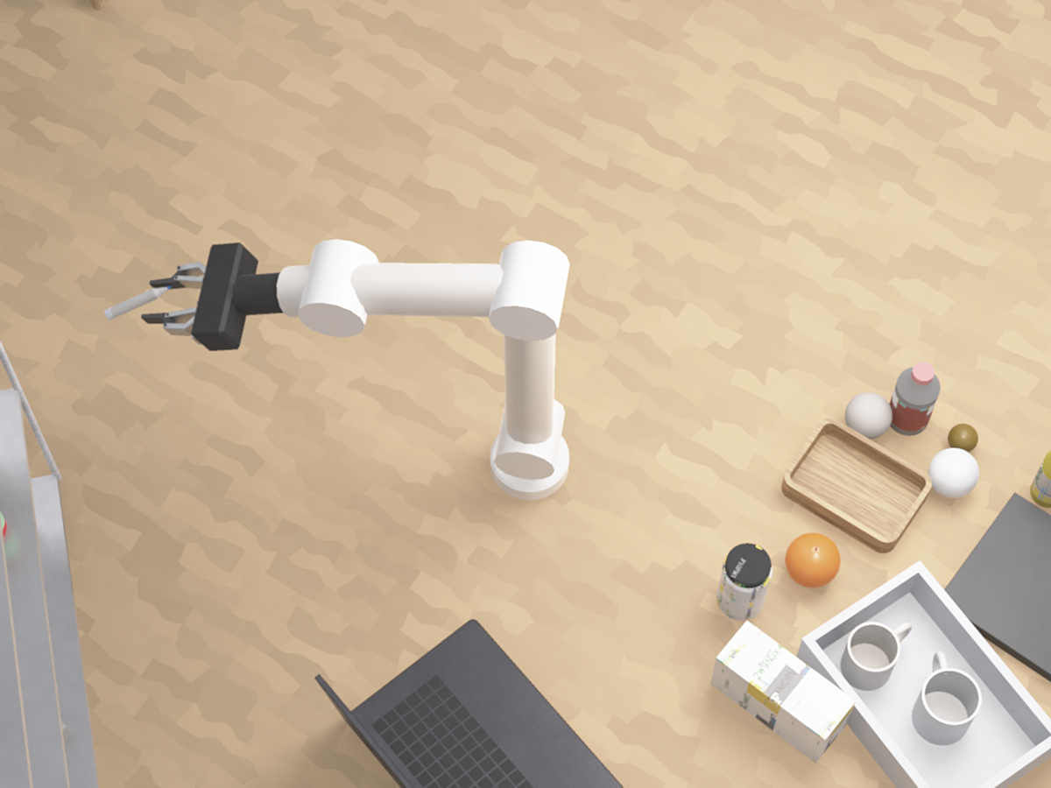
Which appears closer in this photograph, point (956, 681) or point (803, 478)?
point (956, 681)

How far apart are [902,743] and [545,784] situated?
480 mm

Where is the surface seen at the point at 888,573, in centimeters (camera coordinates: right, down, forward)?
(50.3, 24.9, 297.0)

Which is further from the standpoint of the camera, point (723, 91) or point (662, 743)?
point (723, 91)

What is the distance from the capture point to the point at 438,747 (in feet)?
9.319

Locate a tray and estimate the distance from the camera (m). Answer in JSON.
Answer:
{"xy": [856, 485], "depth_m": 3.029}

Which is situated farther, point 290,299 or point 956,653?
point 956,653

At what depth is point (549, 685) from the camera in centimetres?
289.4

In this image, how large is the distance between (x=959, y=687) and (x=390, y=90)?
1.271 m

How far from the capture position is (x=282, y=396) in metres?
3.097

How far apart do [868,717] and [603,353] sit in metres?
0.675

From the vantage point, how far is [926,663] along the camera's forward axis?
9.534ft

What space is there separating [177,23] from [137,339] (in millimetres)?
575

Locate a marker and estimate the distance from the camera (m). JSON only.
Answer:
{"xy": [135, 302], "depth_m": 2.795}

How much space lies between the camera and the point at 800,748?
2.841m

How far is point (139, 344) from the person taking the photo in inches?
123.49

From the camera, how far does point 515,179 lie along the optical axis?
3.269m

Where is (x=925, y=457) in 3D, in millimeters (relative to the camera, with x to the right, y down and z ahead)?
(570, 90, 3053)

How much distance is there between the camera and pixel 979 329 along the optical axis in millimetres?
3149
